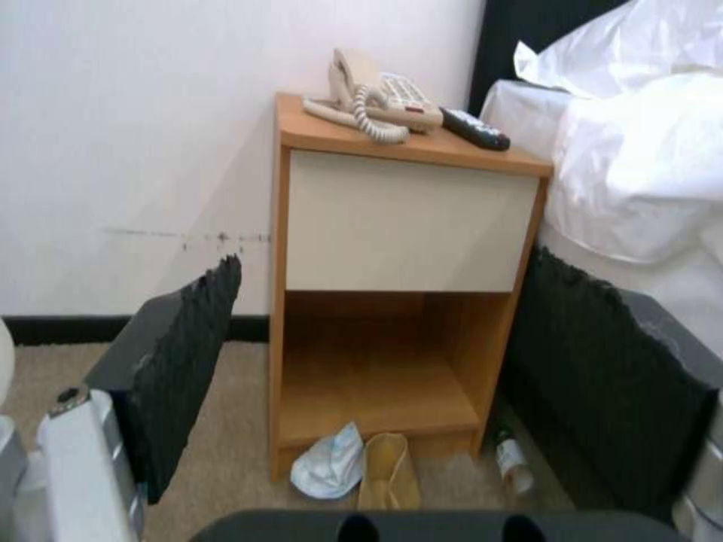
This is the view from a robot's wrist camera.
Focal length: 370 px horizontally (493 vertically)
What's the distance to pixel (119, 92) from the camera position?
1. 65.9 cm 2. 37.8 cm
1
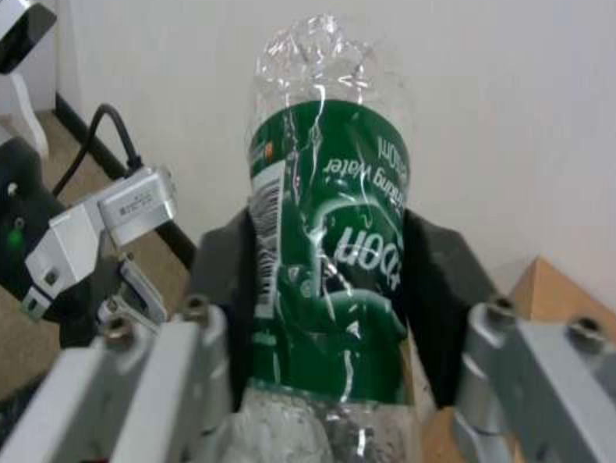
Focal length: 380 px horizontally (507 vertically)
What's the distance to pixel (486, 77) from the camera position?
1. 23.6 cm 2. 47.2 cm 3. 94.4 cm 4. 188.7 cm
2
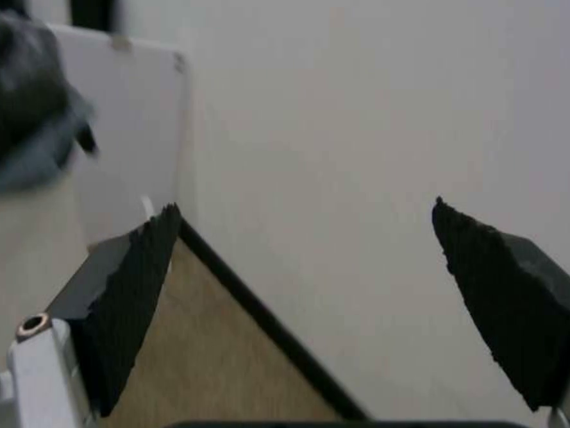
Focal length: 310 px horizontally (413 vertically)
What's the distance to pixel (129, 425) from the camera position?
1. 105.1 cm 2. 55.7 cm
2
